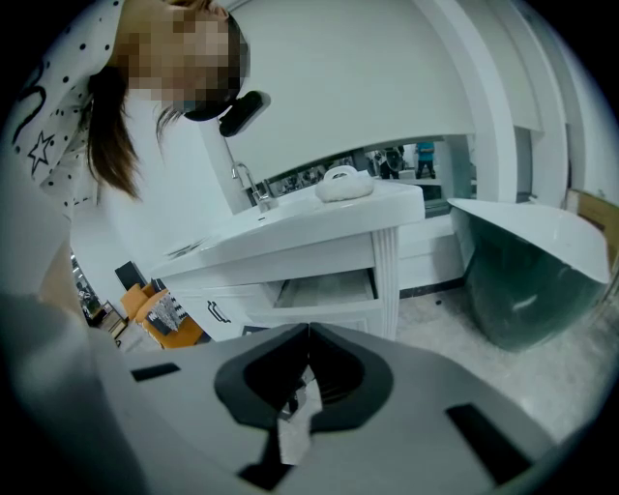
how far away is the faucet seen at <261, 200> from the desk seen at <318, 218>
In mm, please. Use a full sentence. The vector from the desk seen at <318, 218> to the faucet seen at <261, 200> has a length of 545 mm.
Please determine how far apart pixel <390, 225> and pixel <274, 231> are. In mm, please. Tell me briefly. The distance from pixel <390, 225> to pixel <274, 231> is 183 mm.
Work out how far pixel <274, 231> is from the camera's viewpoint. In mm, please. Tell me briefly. Along the camera's viewing axis, pixel <274, 231> is 240 mm out.
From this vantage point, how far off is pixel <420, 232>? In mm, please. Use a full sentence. From where the picture was taken, pixel <420, 232> is about 756 mm away.
